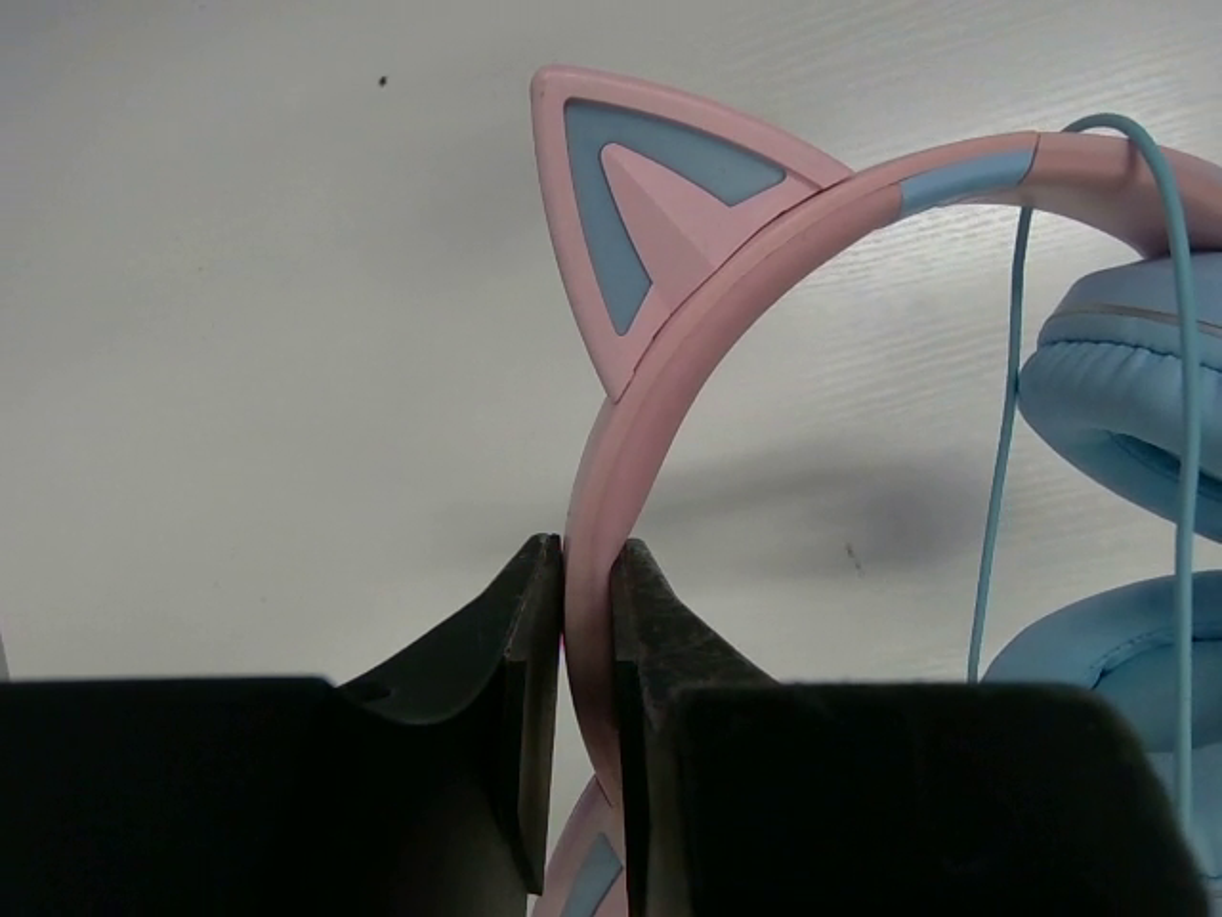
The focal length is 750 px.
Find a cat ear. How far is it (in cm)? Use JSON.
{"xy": [659, 180], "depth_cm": 12.1}
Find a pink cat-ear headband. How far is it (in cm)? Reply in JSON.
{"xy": [690, 211], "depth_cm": 12.2}
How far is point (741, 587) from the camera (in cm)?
31.3
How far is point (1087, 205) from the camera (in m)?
0.130
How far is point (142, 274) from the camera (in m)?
0.366
